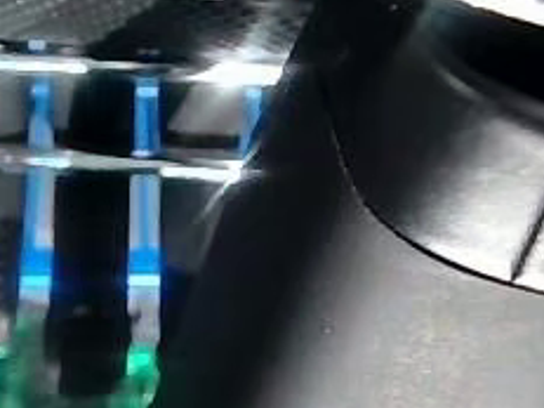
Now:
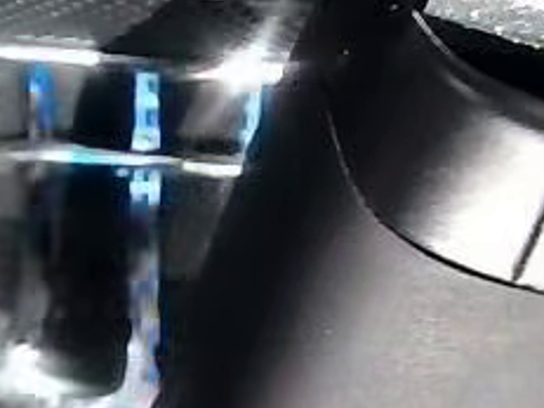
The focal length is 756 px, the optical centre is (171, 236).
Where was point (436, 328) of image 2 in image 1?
moved
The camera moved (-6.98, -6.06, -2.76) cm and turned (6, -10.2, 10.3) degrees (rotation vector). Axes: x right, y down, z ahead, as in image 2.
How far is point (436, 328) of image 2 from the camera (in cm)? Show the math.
Same point in image 1: it moved, so can't triangulate
Depth by eye ≈ 7.1 cm
